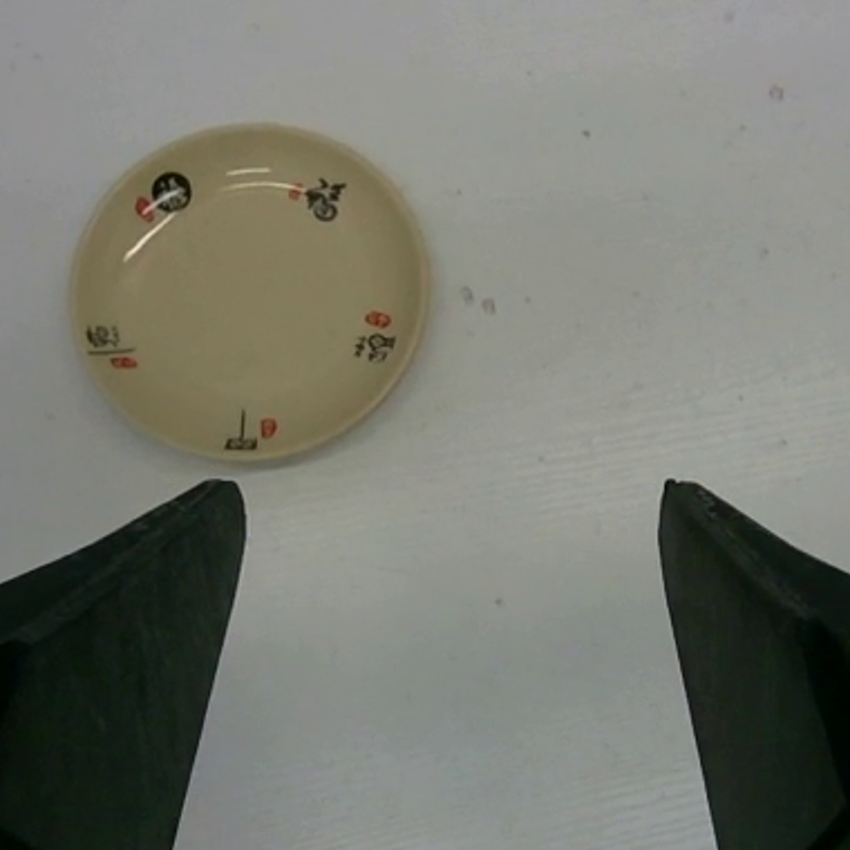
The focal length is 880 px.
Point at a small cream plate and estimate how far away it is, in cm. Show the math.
Pixel: (249, 282)
Endpoints: (72, 293), (428, 293)
Size in the image = 428 - 72 = 356 px
Actual size: about 15.0 cm
Distance from the camera = focal length * actual size / size in the image = 880 * 15.0 / 356 = 37.1 cm
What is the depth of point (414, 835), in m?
0.355
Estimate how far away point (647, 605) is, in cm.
37.6
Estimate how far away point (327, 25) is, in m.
0.418
